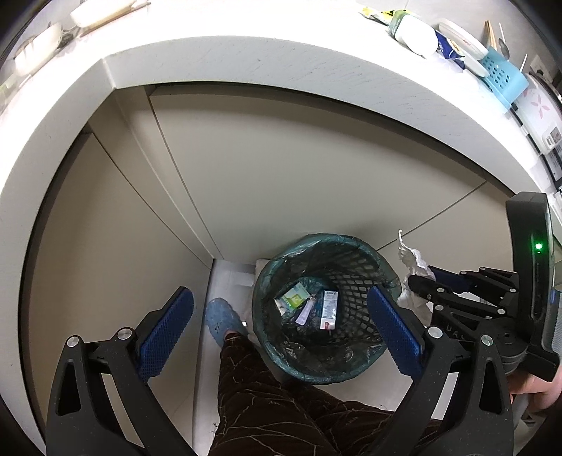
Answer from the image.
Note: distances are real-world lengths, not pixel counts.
line length point (119, 371) to point (189, 142): 0.23 m
real distance point (423, 152) to point (168, 284): 0.48 m
point (163, 344) to point (252, 236) dist: 0.41 m
camera range to point (189, 142): 0.21 m
